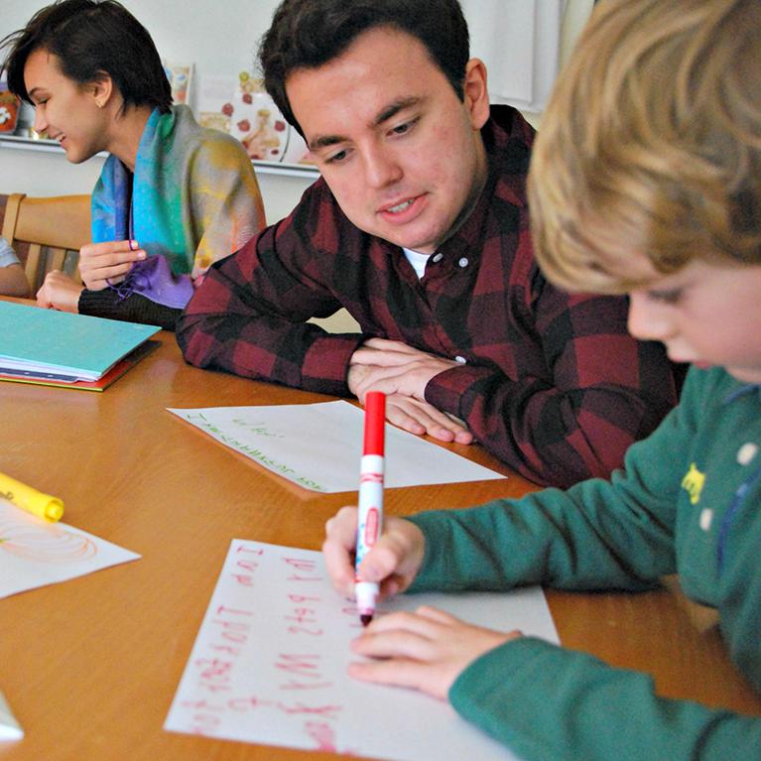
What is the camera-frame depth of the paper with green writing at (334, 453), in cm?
102.2
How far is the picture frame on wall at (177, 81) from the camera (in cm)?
284.1
